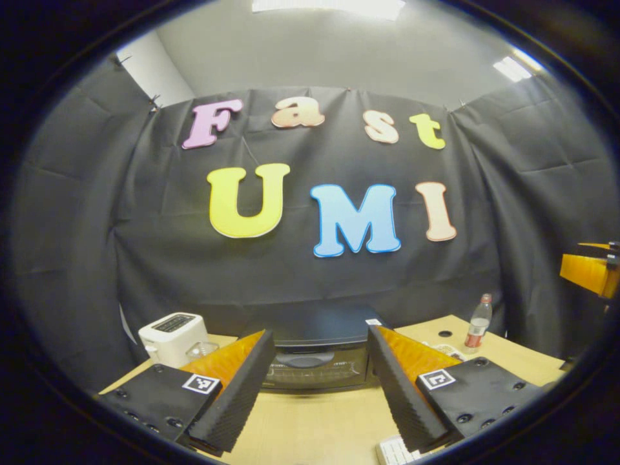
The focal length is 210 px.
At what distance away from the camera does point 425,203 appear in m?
0.84

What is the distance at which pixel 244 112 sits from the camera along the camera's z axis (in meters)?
0.89

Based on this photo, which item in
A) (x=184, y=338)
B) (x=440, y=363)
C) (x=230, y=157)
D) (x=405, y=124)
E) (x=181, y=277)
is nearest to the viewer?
(x=440, y=363)

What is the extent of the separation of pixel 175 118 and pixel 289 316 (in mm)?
1276

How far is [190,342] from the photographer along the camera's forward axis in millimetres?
449

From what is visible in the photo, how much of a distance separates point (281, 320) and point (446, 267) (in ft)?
2.48

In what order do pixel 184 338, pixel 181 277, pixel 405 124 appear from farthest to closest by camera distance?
1. pixel 405 124
2. pixel 181 277
3. pixel 184 338

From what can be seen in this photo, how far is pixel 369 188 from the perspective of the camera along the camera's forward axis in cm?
83.8

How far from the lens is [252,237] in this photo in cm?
76.3

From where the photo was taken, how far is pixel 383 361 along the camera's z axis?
9.4cm

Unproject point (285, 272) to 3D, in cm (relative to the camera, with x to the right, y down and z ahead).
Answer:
(-9.1, 16.9, 75.6)

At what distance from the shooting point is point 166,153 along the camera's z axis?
2.582 feet

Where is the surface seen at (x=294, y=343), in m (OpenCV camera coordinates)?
(-0.031, 0.252, 0.357)

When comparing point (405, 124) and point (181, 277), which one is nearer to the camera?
point (181, 277)

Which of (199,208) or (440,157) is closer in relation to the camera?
(199,208)

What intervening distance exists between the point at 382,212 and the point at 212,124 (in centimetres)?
98.9

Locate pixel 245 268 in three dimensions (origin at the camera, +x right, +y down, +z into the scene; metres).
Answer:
(-0.247, 0.153, 0.746)

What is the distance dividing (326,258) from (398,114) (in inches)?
40.81

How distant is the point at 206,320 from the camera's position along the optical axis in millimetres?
701

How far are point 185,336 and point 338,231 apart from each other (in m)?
0.68

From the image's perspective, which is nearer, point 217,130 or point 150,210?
point 150,210

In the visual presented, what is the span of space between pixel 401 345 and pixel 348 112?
3.839ft

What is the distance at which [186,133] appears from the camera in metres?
0.83
